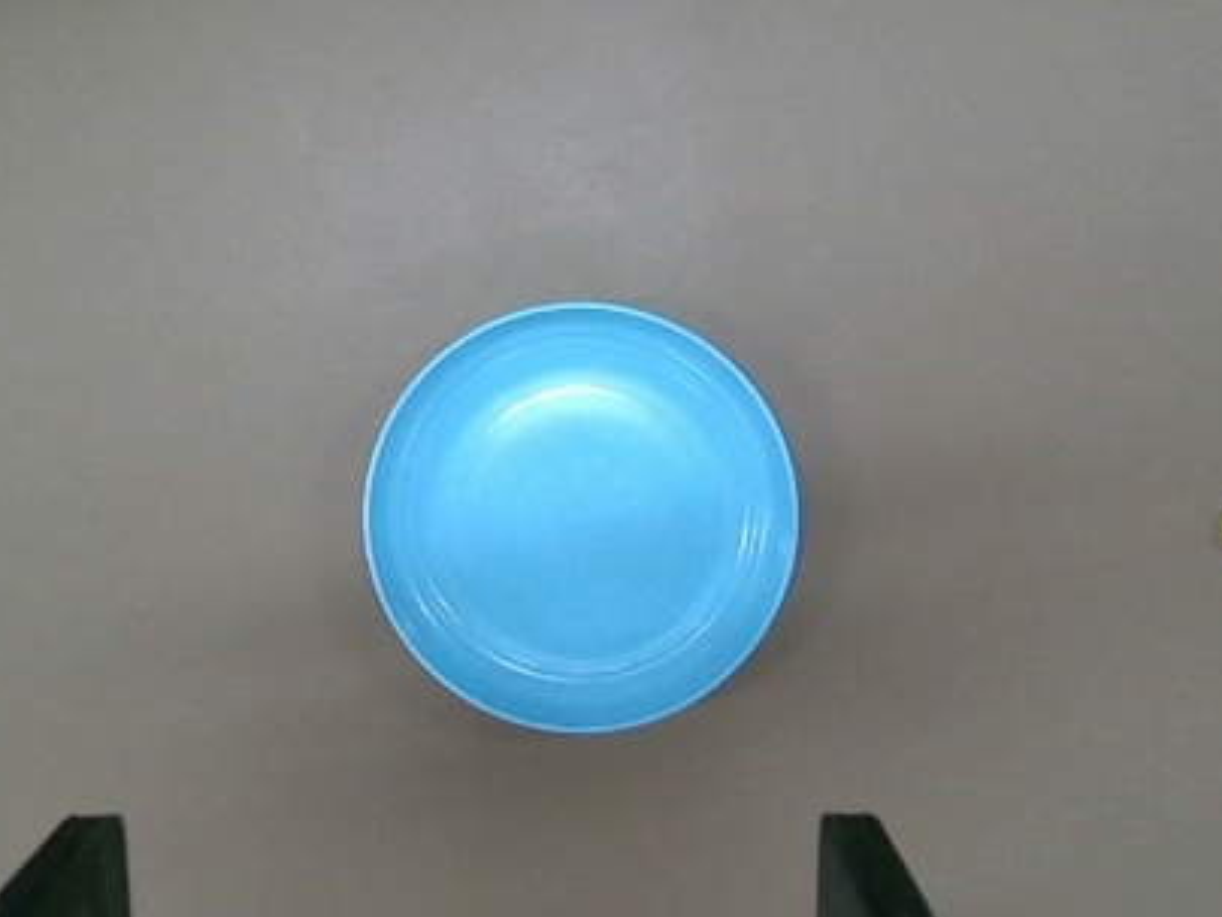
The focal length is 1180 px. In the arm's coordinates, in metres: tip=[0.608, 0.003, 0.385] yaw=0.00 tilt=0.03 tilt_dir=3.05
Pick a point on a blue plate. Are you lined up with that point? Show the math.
Blue plate: pixel (585, 512)
Where the gripper would land: (555, 460)
Offset right in the image ≈ 0.014 m
Offset up in the image ≈ -0.026 m
Image right, in the arm's axes = (cos(yaw), sin(yaw)) = (cos(0.00), sin(0.00)) = (1.000, 0.000)
Image up, in the arm's axes = (-sin(yaw), cos(yaw)) = (0.000, 1.000)
Move = offset right · image right + offset up · image up = 0.014 · (1.000, 0.000) + (-0.026) · (0.000, 1.000) = (0.014, -0.026) m
New position = tip + move = (0.608, 0.003) + (0.014, -0.026) = (0.622, -0.023) m
Distance to move = √(0.014² + (-0.026)²) = 0.030 m
Lined up (within 0.02 m)? 0.030 ≥ 0.02, so no
